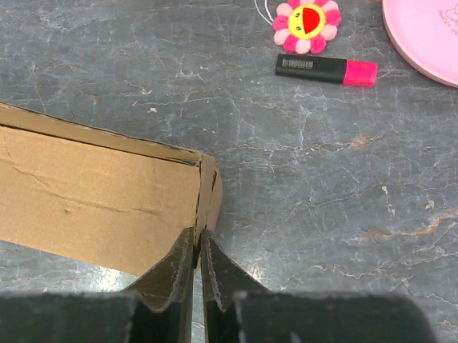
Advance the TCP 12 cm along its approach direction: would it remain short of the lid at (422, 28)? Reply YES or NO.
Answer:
YES.
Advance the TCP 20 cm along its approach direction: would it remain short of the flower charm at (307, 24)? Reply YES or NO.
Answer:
YES.
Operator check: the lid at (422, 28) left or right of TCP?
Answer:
Right.
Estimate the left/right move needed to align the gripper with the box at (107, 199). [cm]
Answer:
4.5 cm left.
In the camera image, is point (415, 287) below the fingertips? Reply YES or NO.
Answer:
YES.
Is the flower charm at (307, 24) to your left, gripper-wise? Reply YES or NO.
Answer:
NO.
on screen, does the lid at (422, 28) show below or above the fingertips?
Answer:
Above.
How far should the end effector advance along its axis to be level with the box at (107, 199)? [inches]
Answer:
About 0.8 in.
